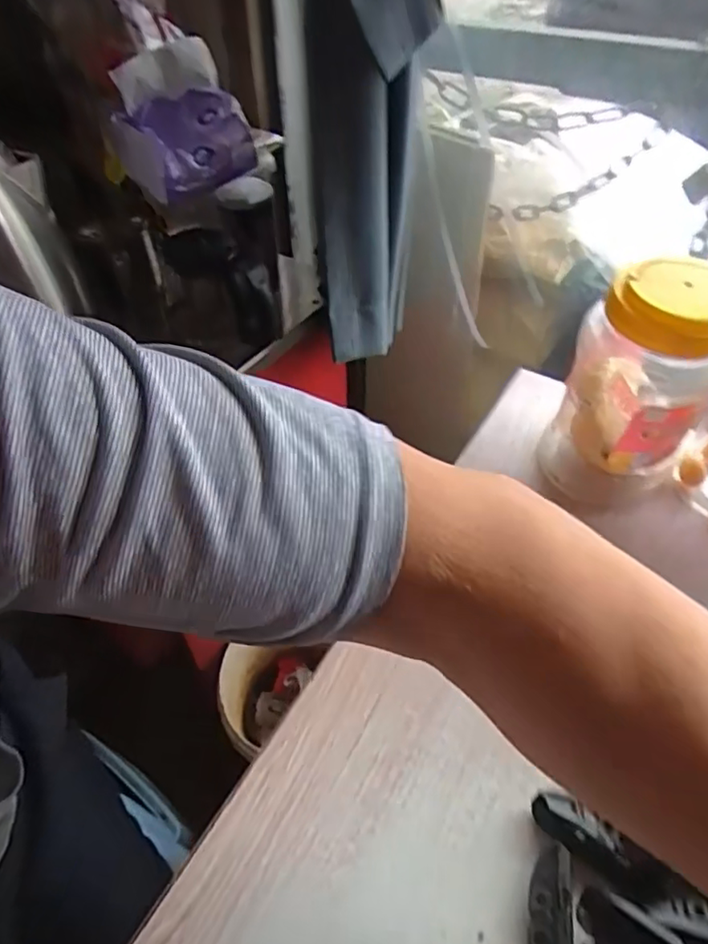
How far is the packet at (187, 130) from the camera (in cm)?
62.3
